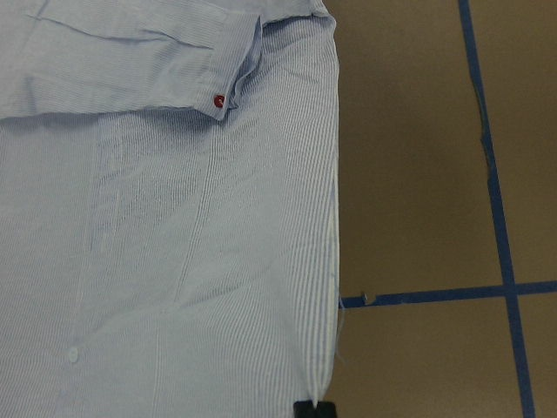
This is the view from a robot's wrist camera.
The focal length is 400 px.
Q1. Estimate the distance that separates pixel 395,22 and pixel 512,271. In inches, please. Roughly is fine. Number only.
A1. 11

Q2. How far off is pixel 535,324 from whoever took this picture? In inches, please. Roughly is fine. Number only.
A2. 14

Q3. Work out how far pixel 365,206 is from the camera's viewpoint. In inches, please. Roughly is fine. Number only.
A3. 16

